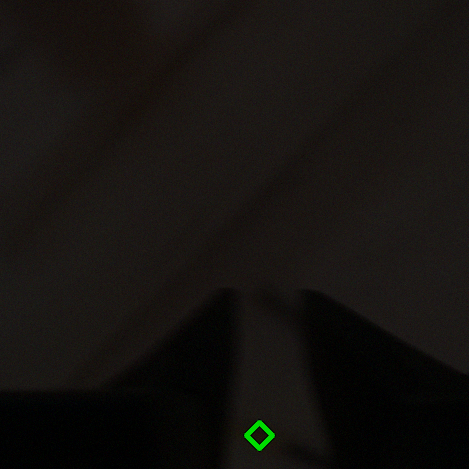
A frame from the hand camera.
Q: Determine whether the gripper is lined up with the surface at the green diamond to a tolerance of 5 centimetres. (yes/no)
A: no
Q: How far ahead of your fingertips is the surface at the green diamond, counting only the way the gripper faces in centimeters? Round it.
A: The gripper's remaining advance to be level with the surface at the green diamond is 5 centimetres.
